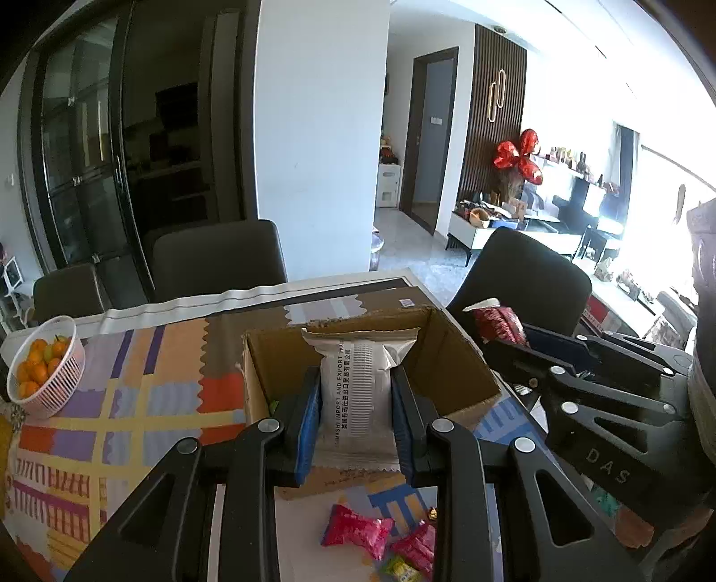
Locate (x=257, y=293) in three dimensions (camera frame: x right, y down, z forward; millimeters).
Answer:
(-220, -25, 593)

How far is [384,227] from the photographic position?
2940 mm

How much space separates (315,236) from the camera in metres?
1.38

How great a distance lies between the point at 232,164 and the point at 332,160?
0.50m

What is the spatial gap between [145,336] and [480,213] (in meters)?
2.37

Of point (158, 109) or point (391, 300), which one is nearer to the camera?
point (391, 300)

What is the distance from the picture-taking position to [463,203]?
7.314 ft

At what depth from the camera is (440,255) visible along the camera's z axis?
2.48 metres

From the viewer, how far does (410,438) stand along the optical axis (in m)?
0.07

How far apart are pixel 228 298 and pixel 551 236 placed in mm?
3063

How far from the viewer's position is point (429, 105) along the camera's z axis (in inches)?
105.44

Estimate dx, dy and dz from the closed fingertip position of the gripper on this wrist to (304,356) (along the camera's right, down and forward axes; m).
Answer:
(-0.058, 0.026, 0.185)

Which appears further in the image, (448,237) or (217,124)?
(448,237)

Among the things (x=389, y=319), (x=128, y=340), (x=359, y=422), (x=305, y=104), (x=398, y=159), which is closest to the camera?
(x=359, y=422)

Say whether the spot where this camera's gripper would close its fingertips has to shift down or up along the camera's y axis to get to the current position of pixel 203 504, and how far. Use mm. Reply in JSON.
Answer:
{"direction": "down", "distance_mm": 20}

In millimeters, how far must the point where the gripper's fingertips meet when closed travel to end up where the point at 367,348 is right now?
31

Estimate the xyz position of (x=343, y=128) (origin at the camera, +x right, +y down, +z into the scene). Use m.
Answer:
(-0.053, -0.812, 1.085)

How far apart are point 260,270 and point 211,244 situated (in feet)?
0.50

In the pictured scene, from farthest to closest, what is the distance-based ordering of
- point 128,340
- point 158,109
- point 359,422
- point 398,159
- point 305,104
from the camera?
point 398,159, point 158,109, point 305,104, point 128,340, point 359,422

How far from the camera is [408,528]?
238mm

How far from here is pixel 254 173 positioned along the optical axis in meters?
1.09

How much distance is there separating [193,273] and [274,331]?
50.0cm

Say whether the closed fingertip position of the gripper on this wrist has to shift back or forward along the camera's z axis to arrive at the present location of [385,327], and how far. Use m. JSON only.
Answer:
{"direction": "forward", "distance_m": 0.196}

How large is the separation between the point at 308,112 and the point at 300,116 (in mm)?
41

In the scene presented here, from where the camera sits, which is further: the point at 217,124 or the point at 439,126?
the point at 439,126

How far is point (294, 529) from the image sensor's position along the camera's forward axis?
9.08 inches

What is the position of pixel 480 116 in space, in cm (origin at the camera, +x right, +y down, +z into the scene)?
(110.9, -165.0, 181.2)
